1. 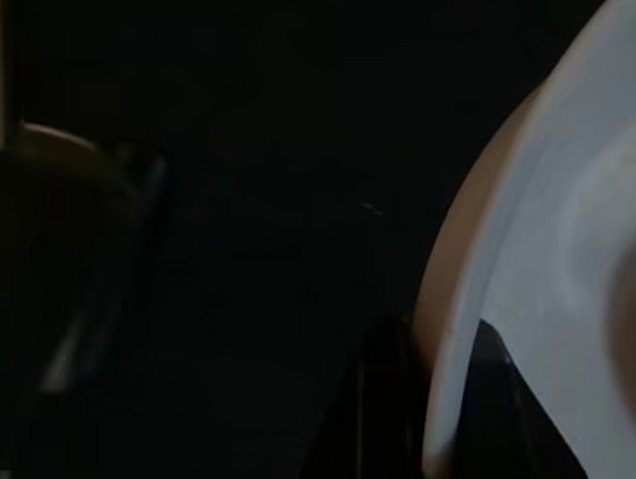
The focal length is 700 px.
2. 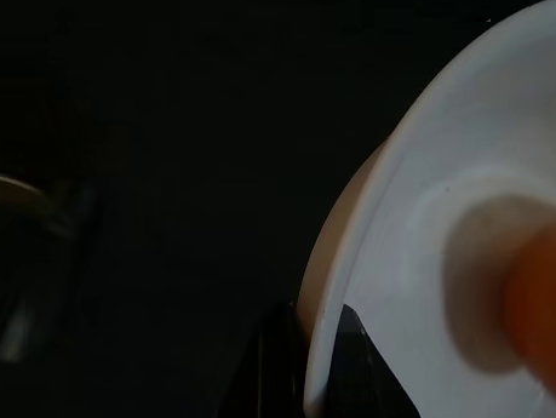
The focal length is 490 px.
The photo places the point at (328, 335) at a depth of 7.4 centimeters.
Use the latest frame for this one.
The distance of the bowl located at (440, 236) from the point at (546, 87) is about 4.4 centimeters.
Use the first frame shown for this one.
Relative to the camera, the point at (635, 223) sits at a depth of 13.0 centimeters.
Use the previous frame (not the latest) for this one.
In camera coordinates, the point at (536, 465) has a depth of 7.2 centimeters.
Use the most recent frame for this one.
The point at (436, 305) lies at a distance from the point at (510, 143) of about 4.8 centimeters.
